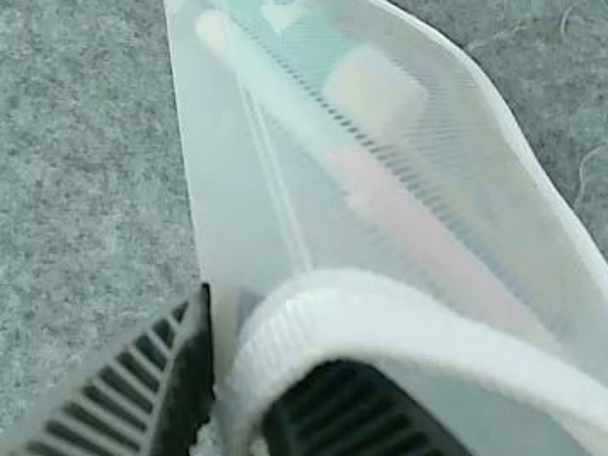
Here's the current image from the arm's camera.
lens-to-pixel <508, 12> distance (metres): 0.287
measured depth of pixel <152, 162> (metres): 0.268
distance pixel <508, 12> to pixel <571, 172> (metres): 0.064
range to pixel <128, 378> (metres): 0.104
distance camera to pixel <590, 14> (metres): 0.291
